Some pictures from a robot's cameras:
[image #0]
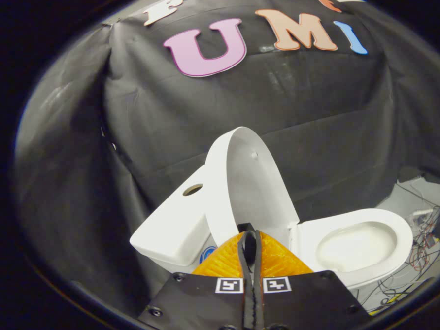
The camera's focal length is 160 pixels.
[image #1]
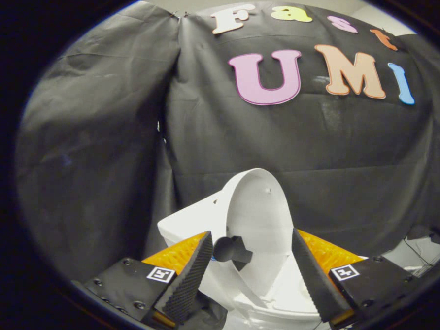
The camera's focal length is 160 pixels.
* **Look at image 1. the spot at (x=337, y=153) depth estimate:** 53 cm
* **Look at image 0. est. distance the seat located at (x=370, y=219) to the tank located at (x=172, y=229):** 53 cm
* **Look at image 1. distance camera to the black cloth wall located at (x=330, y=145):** 54 cm
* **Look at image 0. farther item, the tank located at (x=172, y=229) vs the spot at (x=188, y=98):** the spot at (x=188, y=98)
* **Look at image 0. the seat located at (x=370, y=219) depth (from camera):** 30 cm
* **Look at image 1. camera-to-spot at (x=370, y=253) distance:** 49 cm
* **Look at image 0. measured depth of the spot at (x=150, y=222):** 24 cm
